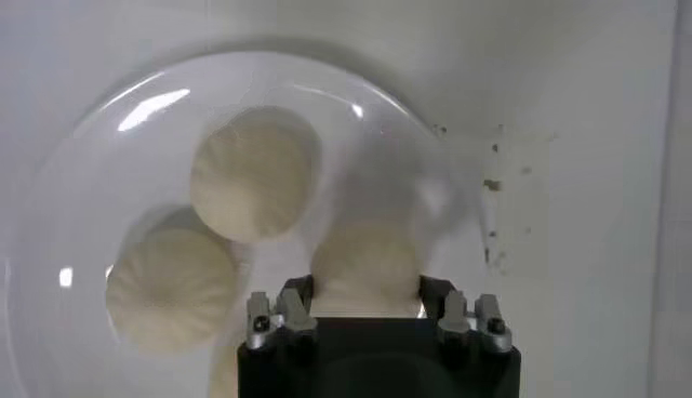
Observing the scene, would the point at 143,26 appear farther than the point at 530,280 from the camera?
No

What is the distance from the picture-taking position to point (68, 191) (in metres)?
0.23

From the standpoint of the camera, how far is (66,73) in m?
0.25

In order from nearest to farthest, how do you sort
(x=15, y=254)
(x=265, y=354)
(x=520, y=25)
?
(x=265, y=354) → (x=15, y=254) → (x=520, y=25)

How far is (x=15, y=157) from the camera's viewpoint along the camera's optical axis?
9.62 inches

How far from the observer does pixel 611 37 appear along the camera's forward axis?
28.4 centimetres

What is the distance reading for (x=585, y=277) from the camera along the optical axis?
0.29m

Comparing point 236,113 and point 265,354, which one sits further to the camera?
point 236,113

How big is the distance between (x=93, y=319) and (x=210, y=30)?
219mm

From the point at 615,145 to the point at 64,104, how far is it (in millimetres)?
421

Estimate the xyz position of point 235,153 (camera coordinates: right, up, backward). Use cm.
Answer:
(-7.4, 3.1, -22.8)

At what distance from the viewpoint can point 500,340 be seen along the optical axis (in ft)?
0.48

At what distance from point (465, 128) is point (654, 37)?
0.581ft

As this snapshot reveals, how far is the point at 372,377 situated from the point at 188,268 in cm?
14.9

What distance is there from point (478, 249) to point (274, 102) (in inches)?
7.20

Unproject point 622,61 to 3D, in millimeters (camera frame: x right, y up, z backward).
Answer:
(221, 113, -285)

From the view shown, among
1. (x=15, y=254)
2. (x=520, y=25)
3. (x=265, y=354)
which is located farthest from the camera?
(x=520, y=25)

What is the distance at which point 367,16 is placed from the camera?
26.4 cm

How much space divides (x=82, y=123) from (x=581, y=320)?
0.40m

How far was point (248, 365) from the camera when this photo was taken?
0.441 feet

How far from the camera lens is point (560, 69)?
0.921 feet

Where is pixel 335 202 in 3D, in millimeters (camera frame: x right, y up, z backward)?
(-10, -2, -261)

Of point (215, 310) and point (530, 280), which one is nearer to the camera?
point (215, 310)
